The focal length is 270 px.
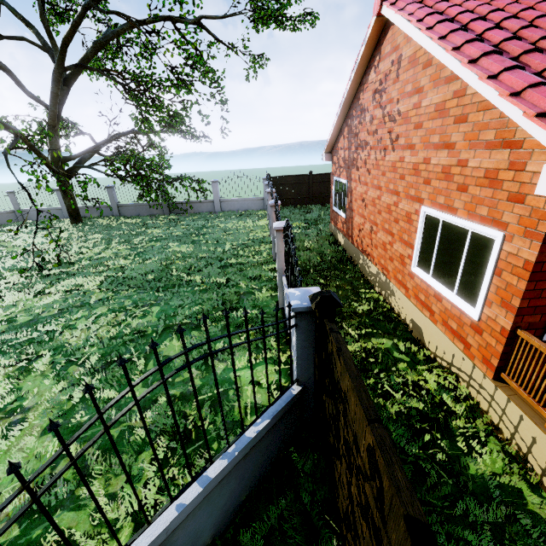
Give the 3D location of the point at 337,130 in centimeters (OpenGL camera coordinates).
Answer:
(249, 548, -1054)

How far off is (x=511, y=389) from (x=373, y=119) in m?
6.93

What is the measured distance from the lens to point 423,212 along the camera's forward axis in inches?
214

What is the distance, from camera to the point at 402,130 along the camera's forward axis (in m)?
6.05

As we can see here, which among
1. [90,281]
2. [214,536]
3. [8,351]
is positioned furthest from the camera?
[90,281]

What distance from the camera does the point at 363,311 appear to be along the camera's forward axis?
7125 mm

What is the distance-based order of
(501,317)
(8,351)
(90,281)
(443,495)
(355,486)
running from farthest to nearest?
(90,281)
(8,351)
(501,317)
(443,495)
(355,486)

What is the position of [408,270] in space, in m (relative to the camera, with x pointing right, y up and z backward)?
(3.08, 0.07, -6.22)

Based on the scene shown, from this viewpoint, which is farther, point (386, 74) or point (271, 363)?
point (386, 74)

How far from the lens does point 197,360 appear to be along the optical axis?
2338 millimetres

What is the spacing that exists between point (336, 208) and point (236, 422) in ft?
31.7

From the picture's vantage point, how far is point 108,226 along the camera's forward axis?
1720cm

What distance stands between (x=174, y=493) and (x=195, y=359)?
2600mm

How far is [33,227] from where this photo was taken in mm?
18516

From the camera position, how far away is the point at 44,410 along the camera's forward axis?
486 cm

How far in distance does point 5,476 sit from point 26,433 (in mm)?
688

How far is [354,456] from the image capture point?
223 centimetres

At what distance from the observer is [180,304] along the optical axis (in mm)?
8117

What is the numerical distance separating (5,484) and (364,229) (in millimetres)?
9402

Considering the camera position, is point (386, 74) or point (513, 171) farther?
point (386, 74)

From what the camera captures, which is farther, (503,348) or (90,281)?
(90,281)

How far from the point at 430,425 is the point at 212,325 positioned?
16.4ft

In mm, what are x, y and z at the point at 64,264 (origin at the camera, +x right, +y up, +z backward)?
(-8542, 332, -11180)
